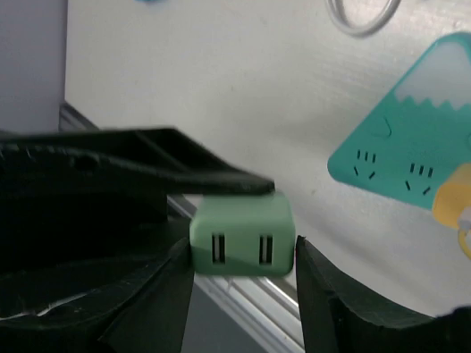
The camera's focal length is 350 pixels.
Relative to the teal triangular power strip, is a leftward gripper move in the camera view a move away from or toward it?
away from

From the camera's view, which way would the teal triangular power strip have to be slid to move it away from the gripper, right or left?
right

